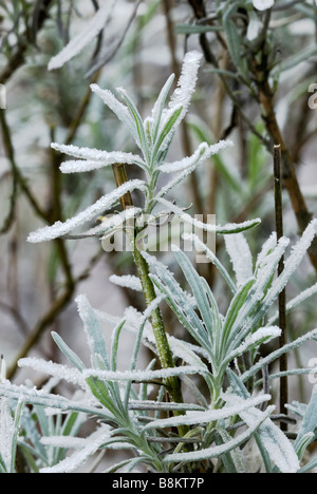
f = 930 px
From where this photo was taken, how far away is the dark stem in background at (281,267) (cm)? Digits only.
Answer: 29
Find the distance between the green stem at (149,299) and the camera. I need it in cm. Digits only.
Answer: 27
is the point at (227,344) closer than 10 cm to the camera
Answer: No
